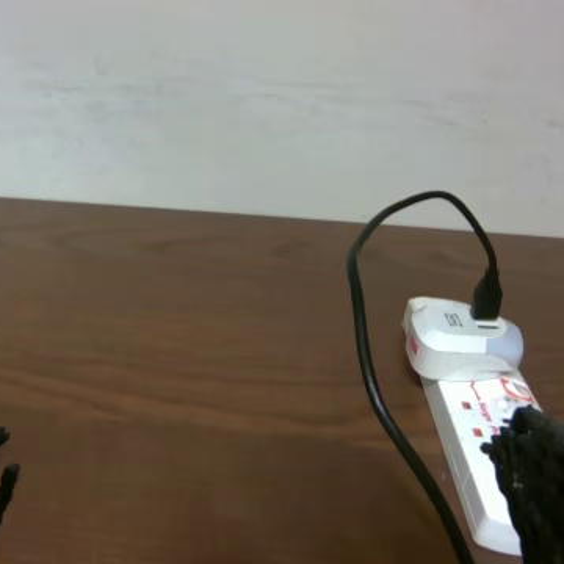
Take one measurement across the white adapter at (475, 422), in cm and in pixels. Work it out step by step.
True span ≈ 6.3 cm
Endpoints: (439, 435), (535, 401)
Span in the image = sqrt((535 - 439)^2 + (435 - 401)^2) = 102 px
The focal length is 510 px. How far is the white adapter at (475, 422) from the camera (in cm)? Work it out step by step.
Distance = focal length * true span / span in the image = 510 * 6.3 / 102 = 31.5 cm
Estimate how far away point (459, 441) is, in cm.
28.7
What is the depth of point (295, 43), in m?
0.529
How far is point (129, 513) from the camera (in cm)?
27.0
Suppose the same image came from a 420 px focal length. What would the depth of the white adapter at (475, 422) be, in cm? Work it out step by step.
Distance = focal length * true span / span in the image = 420 * 6.3 / 102 = 25.9 cm
